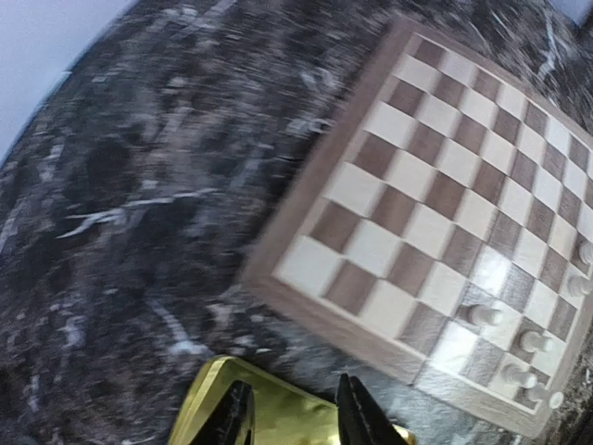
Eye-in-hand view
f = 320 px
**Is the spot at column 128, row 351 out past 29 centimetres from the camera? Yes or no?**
no

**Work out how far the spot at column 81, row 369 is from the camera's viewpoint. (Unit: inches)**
about 9.1 inches

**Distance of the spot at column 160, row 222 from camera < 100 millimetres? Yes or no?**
no

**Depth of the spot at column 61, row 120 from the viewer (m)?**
about 0.287 metres

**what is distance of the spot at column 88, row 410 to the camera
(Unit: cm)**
about 22.2 centimetres

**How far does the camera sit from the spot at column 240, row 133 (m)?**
about 0.262 metres

